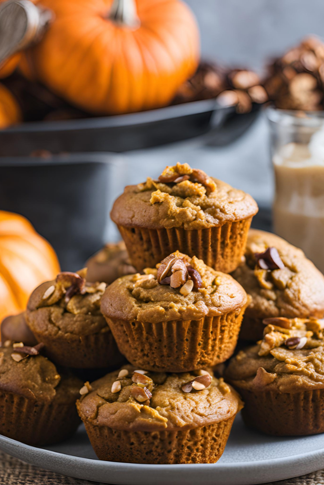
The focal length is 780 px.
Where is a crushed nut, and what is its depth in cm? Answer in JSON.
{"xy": [278, 322], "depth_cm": 38.7}
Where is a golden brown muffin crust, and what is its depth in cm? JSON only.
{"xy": [159, 404], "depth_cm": 35.1}
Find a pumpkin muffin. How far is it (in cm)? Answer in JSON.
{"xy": [158, 416], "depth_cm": 34.4}
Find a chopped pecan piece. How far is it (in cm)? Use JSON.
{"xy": [269, 259], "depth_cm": 40.2}
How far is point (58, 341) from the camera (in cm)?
38.2
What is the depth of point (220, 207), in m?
0.38
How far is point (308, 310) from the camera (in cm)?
39.7
